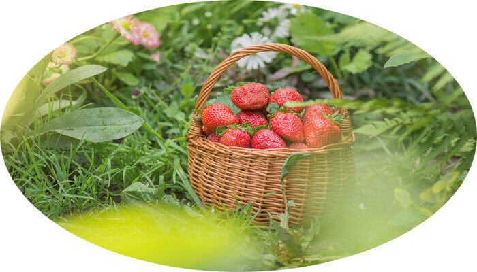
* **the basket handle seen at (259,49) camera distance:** 0.70 m
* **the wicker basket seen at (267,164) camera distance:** 0.67 m
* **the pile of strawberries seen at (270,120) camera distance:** 0.71 m
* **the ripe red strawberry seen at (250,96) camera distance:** 0.72 m
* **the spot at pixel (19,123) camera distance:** 0.80 m
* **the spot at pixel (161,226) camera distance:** 0.68 m
